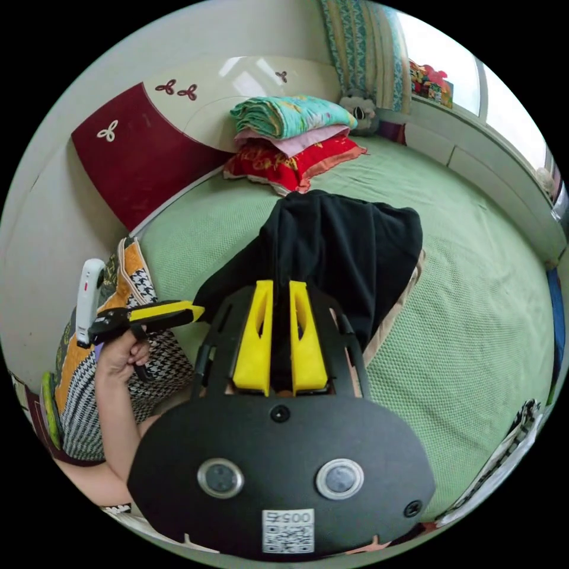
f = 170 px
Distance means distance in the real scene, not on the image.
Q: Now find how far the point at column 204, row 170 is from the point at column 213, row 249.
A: approx 562 millimetres
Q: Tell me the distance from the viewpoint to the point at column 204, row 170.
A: About 677 millimetres.
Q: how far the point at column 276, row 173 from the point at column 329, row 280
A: Straight line: 573 millimetres.
